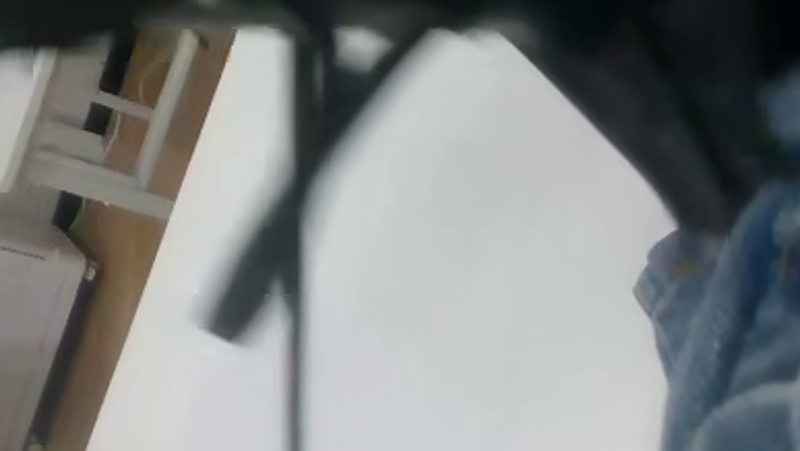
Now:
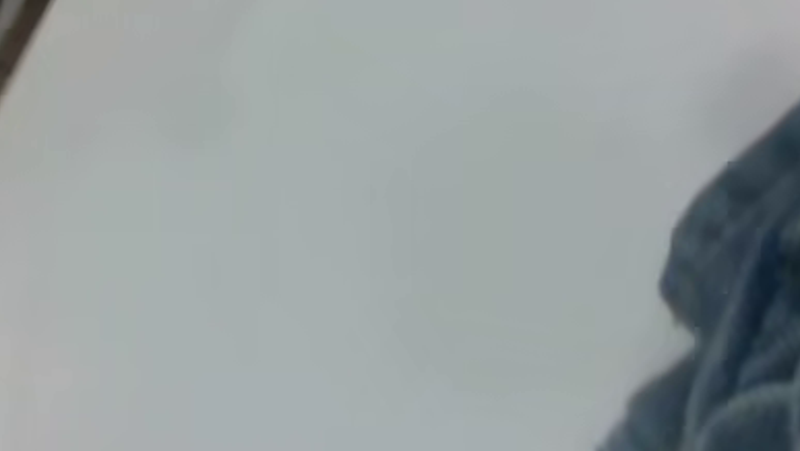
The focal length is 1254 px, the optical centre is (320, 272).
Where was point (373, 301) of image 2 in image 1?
[501, 190]
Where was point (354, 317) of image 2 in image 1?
[489, 203]
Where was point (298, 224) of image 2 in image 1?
[449, 138]
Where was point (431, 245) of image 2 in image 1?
[538, 146]
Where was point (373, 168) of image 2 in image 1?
[498, 92]
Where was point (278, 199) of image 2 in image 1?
[434, 120]
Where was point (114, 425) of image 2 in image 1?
[335, 295]
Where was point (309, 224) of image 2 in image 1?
[456, 137]
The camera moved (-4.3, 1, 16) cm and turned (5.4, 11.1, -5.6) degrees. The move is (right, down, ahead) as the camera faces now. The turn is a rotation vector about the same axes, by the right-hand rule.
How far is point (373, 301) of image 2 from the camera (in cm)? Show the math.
In image 1: (501, 190)
Lens distortion: small
Corrected for the turn = (501, 190) rotated by (-5.4, -11.1, 5.6) degrees = (258, 315)
Shift in x = 258 - 373 = -115 px
Pixels from centre = 258 - 320 = -62 px
Depth = (focal length * move right - pixels from centre * move ahead) / shift = (1254 * (-4.3) - (-62) * 16) / (-115) = (-5392.2 - (-992)) / (-115) = -4400.2 / (-115) = 38.3 cm
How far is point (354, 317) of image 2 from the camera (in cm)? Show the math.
In image 1: (489, 203)
Lens distortion: small
Corrected for the turn = (489, 203) rotated by (-5.4, -11.1, 5.6) degrees = (245, 326)
Shift in x = 245 - 354 = -109 px
Pixels from centre = 245 - 320 = -75 px
Depth = (focal length * move right - pixels from centre * move ahead) / shift = (1254 * (-4.3) - (-75) * 16) / (-109) = (-5392.2 - (-1200)) / (-109) = -4192.2 / (-109) = 38.5 cm
